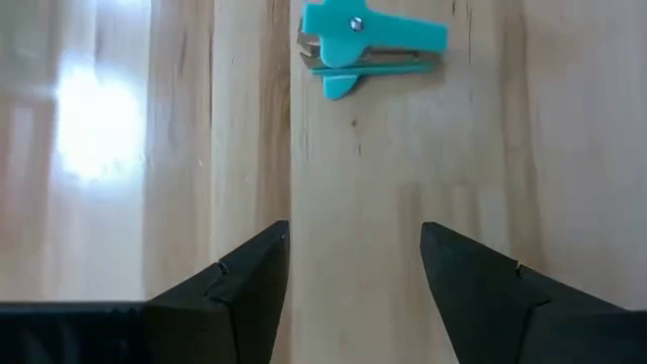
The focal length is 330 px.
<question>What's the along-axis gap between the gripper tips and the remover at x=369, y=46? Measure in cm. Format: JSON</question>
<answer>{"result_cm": 3.2}</answer>
